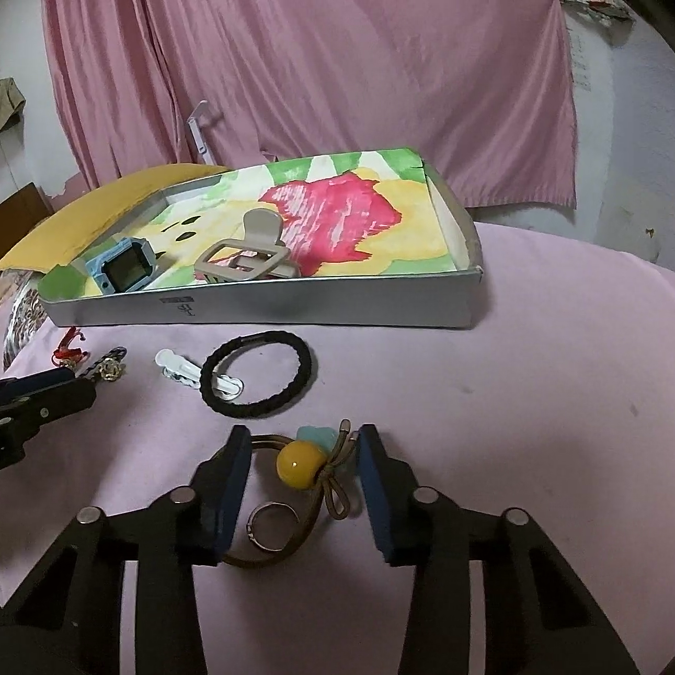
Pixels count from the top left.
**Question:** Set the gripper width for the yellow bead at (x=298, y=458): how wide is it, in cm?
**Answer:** 1.6cm

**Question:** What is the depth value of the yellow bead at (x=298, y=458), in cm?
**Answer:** 11.0cm

